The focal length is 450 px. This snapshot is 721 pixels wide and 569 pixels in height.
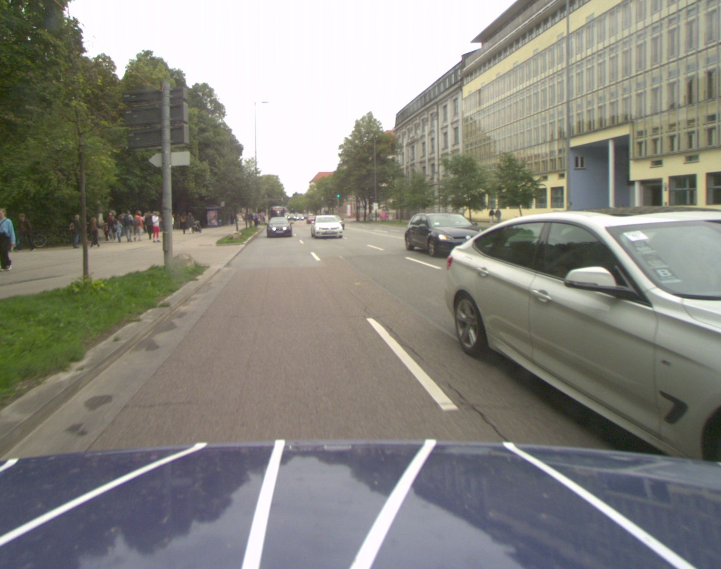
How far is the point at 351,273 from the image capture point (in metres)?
12.3

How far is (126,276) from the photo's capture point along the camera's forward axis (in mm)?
11043

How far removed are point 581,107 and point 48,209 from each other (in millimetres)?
41282

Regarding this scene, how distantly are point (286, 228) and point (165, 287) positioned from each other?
21.4 m

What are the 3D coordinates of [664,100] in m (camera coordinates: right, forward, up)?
(19.45, 31.83, 12.25)

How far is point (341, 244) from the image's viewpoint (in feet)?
73.0

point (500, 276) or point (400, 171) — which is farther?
point (400, 171)

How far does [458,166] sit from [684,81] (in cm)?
1530

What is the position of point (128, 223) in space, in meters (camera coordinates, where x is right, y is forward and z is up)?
(-13.50, 23.66, 3.41)

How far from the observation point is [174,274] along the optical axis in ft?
34.5

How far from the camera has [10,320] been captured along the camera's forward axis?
5.60 meters

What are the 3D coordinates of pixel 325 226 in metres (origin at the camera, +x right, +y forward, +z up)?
(-2.45, 27.93, 3.67)

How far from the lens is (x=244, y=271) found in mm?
12857

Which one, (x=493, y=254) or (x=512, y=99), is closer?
(x=493, y=254)

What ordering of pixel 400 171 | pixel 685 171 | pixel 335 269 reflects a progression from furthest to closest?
1. pixel 400 171
2. pixel 685 171
3. pixel 335 269

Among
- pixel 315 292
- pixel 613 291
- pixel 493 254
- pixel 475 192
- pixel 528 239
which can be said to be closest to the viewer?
pixel 613 291

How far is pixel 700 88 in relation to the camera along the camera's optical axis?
29311 millimetres

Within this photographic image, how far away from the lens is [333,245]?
72.9 feet

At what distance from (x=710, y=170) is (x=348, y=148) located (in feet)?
182

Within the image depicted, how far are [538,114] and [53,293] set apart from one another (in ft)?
154

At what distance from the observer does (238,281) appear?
11.0 metres

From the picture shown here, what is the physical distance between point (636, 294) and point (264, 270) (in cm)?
1057
